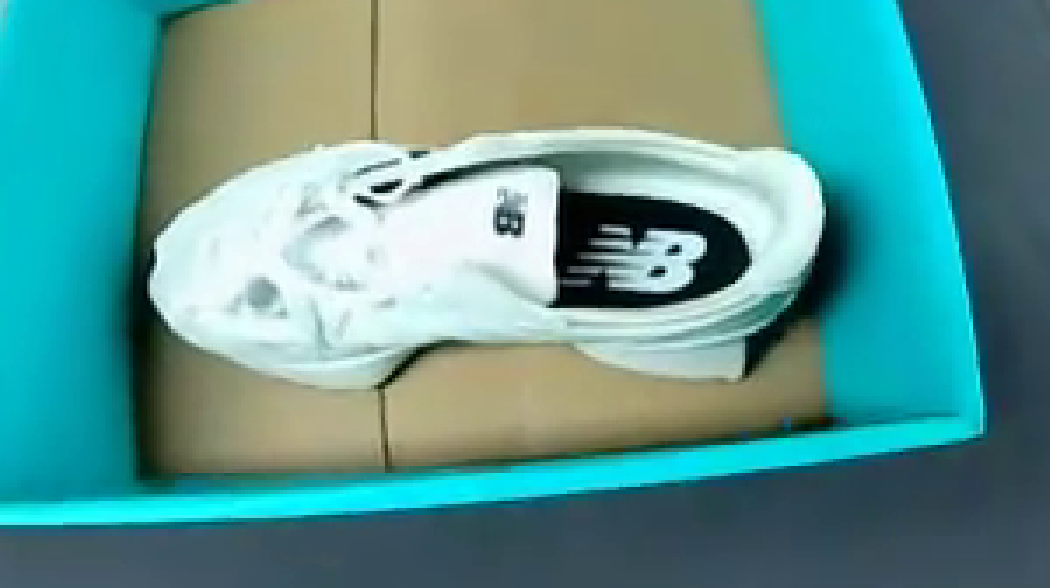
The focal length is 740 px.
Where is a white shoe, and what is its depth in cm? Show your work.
Pixel: (498, 267)
Edges: (484, 136), (491, 345)
Span in the image = sqrt((491 - 484)**2 + (345 - 136)**2) = 209 px
Real span ~ 7.5 cm
Depth = focal length * real span / span in the image = 740 * 7.5 / 209 = 26.6 cm
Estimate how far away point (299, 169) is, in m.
0.27
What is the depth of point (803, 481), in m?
0.35
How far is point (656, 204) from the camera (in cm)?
30.1
